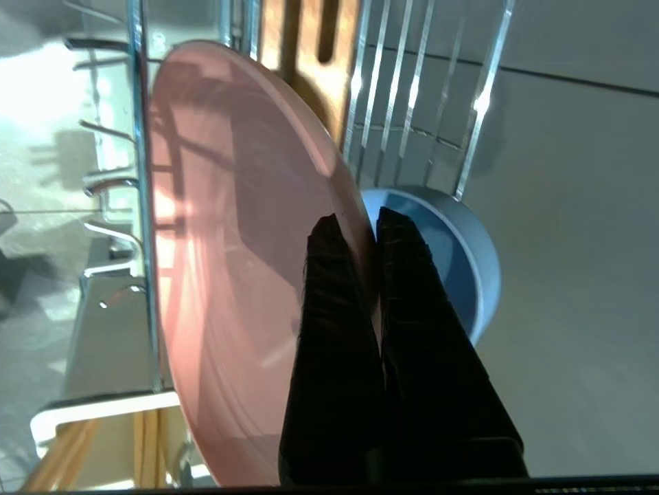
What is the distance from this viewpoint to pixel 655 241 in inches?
9.86

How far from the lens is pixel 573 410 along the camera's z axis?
0.309 m

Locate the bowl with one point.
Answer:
(463, 255)

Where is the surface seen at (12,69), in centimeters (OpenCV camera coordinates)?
(-40.3, -22.6, 56.0)

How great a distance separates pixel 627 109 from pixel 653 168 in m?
0.039

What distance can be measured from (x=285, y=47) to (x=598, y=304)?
245mm

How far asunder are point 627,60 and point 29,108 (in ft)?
2.176

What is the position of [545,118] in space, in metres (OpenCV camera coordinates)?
(0.151, -0.090, 0.315)

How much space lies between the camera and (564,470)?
12.56 inches

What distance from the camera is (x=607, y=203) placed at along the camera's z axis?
0.277 m

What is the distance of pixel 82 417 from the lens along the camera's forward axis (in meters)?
0.234

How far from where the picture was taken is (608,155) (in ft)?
0.896

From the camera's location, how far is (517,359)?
1.170ft

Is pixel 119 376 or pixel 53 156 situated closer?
pixel 119 376

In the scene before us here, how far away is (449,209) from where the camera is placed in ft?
0.706

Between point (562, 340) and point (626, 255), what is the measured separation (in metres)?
0.078

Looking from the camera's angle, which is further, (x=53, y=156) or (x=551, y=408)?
(x=53, y=156)

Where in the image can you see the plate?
(229, 241)

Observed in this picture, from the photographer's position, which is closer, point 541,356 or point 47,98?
point 541,356
